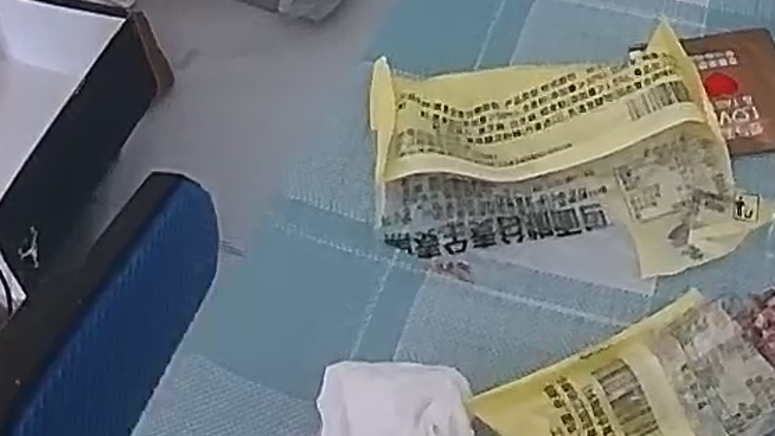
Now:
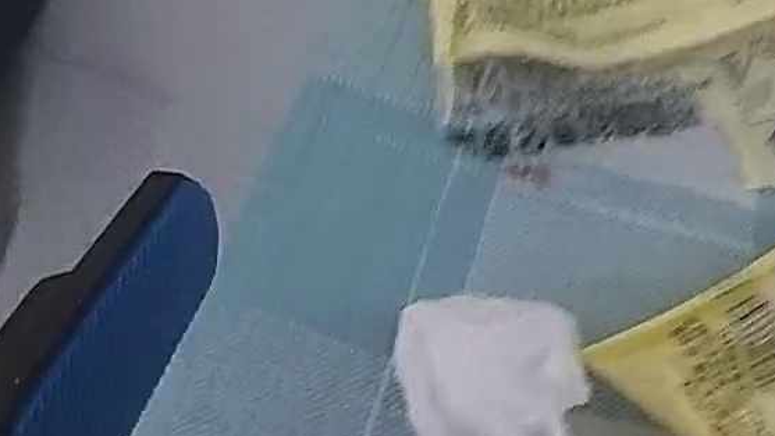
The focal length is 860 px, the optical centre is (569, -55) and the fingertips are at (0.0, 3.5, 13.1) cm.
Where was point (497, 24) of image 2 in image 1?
[426, 150]
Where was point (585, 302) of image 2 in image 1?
[479, 366]
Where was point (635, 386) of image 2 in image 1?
[512, 433]
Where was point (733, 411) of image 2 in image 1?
out of view
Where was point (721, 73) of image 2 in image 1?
[616, 181]
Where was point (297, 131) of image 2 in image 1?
[266, 238]
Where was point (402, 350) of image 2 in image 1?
[324, 398]
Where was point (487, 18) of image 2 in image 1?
[418, 146]
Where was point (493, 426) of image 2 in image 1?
out of view
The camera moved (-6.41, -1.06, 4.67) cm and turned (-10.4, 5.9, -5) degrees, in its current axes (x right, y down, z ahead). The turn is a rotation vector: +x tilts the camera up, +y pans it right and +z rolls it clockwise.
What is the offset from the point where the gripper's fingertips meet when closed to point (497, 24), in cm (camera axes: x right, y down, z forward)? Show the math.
Match in image 1: (426, 150)
Lens distortion: small
Without the rotation = (426, 150) rotated by (10.4, -5.9, 5) degrees = (327, -24)
Disparity in x = 327 - 497 = -170 px
Pixels from centre = 327 - 569 = -242 px
Depth = (focal length × move right - pixels from centre × move ahead) / disparity = (860 × (-6.41) - (-242) × 4.67) / (-170) = (-5512.6 - (-1130.14)) / (-170) = -4382.46 / (-170) = 25.8 cm
Right of the camera = (x - centre x) × depth / focal length = (497 - 569) × 25.8 / 860 = -2.2 cm
Down from the camera = (y - centre y) × depth / focal length = (24 - (-55)) × 25.8 / 860 = 2.4 cm
From the fingertips = (right, down, depth) - fingertips = (-2.2, 2.4, 25.8) - (0.0, 3.5, 13.1) = (-2.2, -1.1, 12.7) cm
Between the fingers? no
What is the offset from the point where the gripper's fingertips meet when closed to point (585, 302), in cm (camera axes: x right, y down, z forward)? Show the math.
Match in image 1: (479, 366)
Lens distortion: large, but it mostly cancels out here
Without the rotation = (479, 366) rotated by (10.4, -5.9, 5) degrees = (369, 180)
Disparity in x = 369 - 585 = -216 px
Pixels from centre = 369 - 569 = -200 px
Depth = (focal length × move right - pixels from centre × move ahead) / disparity = (860 × (-6.41) - (-200) × 4.67) / (-216) = (-5512.6 - (-934)) / (-216) = -4578.6 / (-216) = 21.2 cm
Right of the camera ≈ 0.4 cm
Down from the camera ≈ 9.4 cm
From the fingertips = (right, down, depth) - fingertips = (0.4, 9.4, 21.2) - (0.0, 3.5, 13.1) = (0.4, 5.9, 8.1) cm
Between the fingers? no
